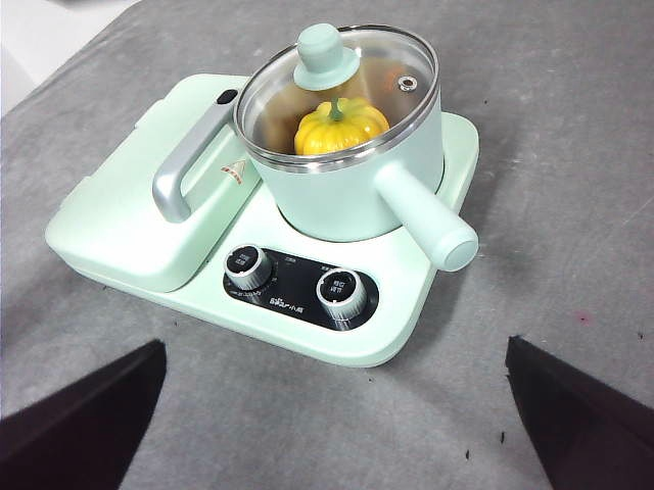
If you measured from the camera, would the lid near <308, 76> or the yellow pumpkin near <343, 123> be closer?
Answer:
lid
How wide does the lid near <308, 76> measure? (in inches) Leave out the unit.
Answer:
3.8
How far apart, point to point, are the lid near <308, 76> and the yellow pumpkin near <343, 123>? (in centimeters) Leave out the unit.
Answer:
6.4
